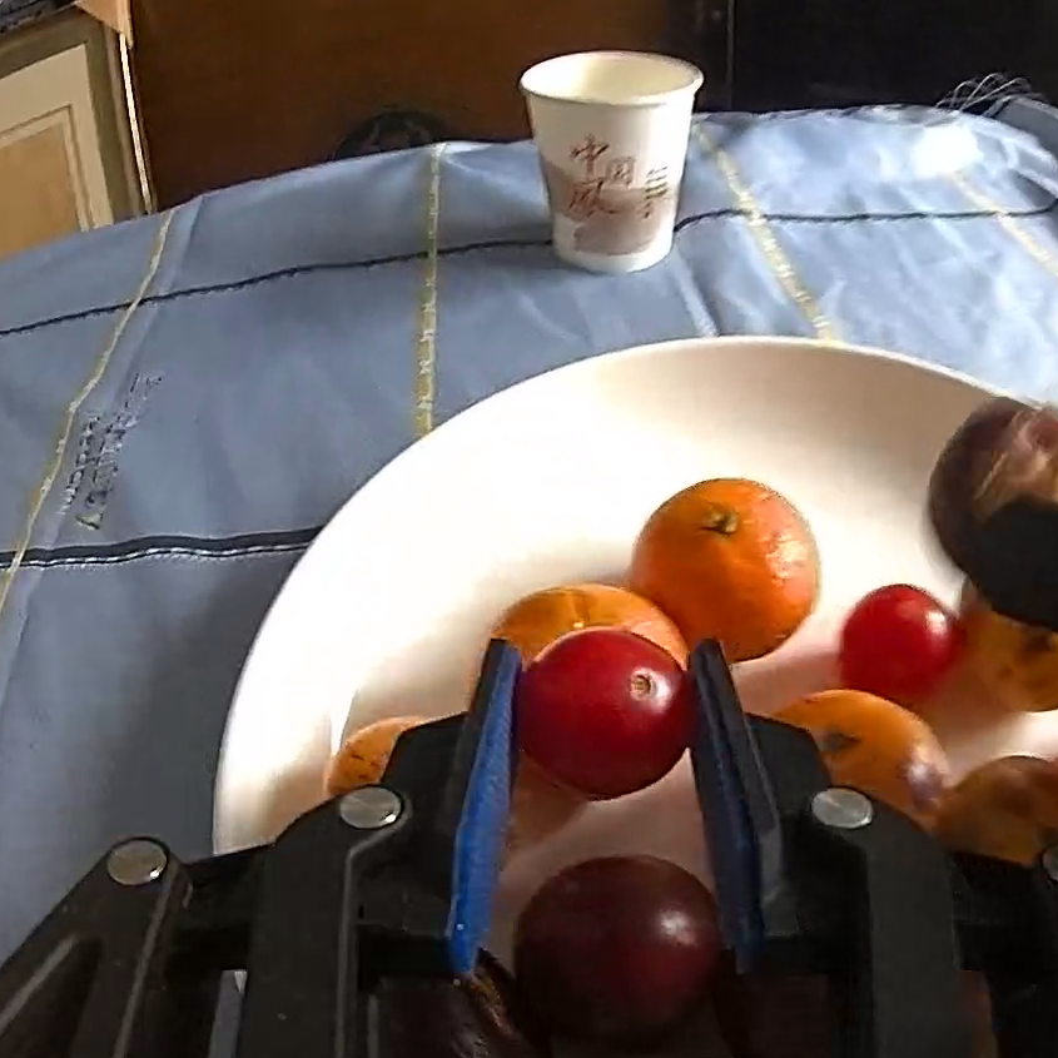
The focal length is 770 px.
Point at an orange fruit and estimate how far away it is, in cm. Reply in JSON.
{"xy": [725, 556], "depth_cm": 16.9}
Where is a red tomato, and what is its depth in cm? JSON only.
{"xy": [899, 641], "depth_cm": 16.3}
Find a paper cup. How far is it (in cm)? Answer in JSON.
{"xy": [607, 115], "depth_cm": 27.5}
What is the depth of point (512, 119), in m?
1.062
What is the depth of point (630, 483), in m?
0.223
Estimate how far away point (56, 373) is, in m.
0.294
